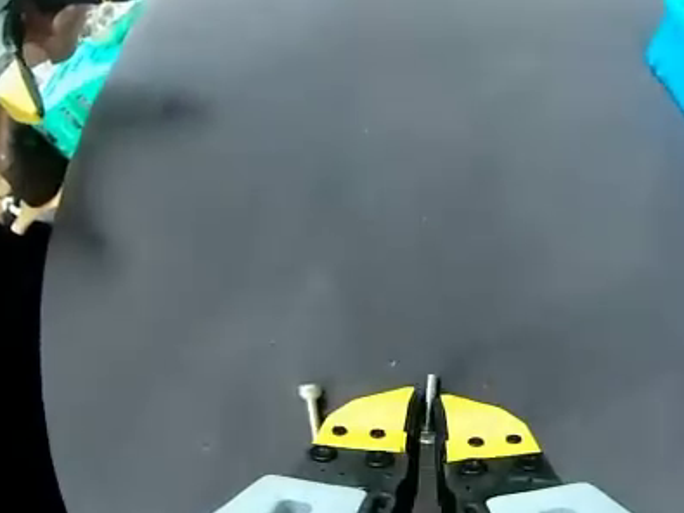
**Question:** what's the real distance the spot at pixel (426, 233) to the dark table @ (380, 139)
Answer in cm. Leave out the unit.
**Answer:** 5.0

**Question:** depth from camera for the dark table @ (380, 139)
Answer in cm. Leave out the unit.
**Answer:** 15.9

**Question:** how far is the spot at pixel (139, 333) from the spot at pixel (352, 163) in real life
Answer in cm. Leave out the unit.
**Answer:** 12.9

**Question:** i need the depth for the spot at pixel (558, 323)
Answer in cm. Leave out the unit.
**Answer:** 12.0

